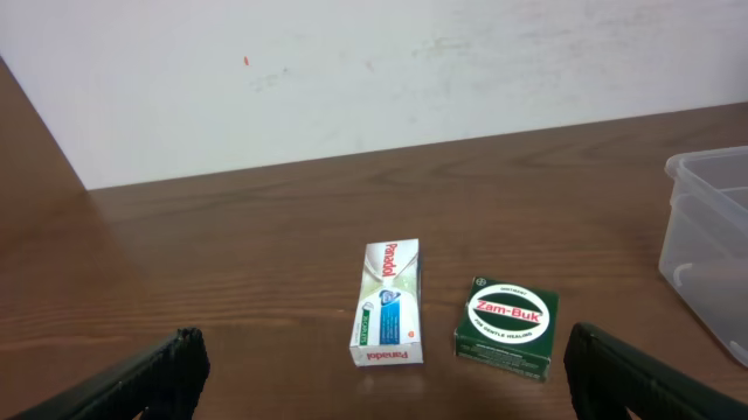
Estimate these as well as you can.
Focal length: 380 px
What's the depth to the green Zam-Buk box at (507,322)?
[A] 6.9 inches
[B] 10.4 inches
[B]
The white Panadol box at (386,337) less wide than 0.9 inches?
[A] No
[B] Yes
[A]
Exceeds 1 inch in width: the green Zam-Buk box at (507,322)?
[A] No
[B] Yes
[B]
